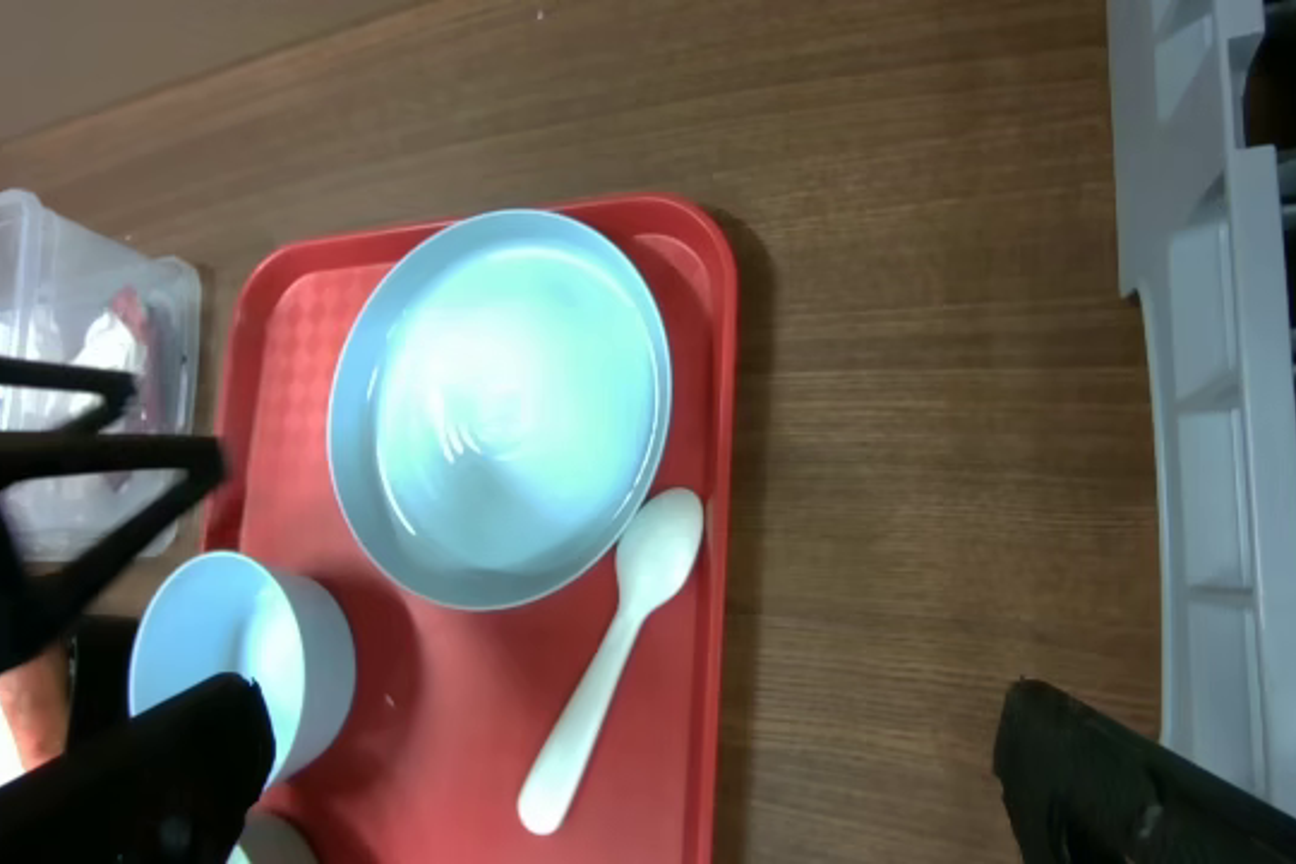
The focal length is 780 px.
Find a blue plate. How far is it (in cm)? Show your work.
Location: (505, 373)
Endpoints: (500, 212), (500, 608)
Span in pixels = 608 - 212 = 396 px
Actual span ~ 18.4 cm
Depth = focal length * actual span / span in pixels = 780 * 18.4 / 396 = 36.2 cm
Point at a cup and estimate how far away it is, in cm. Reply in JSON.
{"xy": [243, 620], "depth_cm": 41.4}
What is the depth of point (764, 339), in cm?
32.9
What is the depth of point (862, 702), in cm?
29.0
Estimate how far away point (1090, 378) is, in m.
0.277
